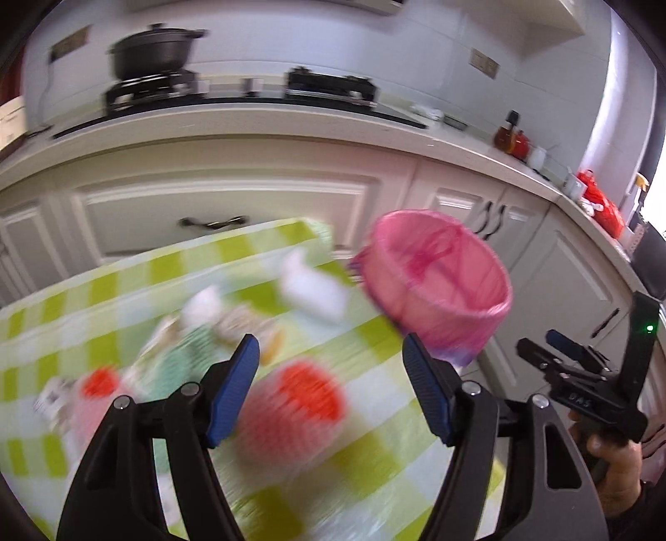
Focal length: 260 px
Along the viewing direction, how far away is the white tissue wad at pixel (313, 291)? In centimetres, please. about 30.0 cm
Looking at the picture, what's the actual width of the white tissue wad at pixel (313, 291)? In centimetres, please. about 5.7 cm
